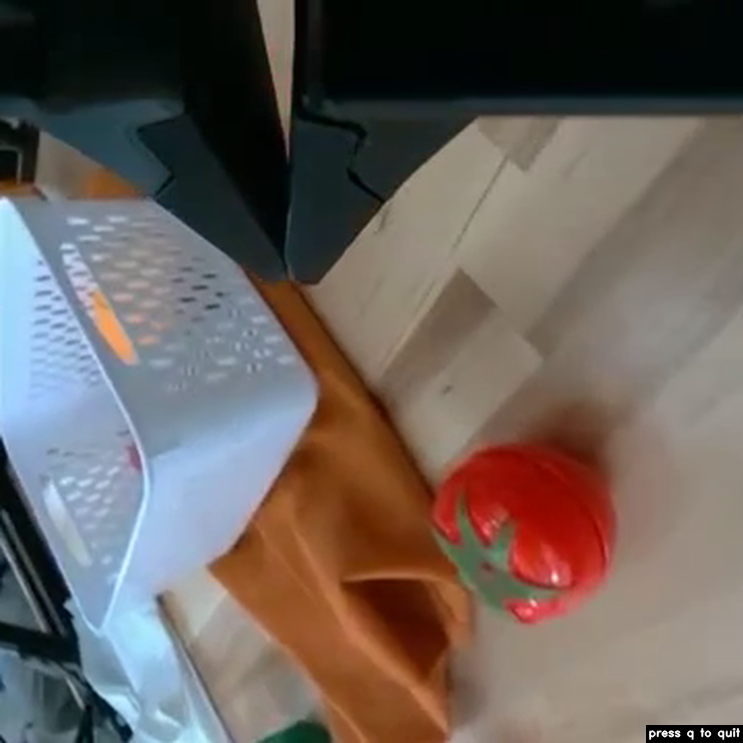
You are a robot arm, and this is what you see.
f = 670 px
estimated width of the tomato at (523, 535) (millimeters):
53
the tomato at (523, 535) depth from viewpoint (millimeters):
186
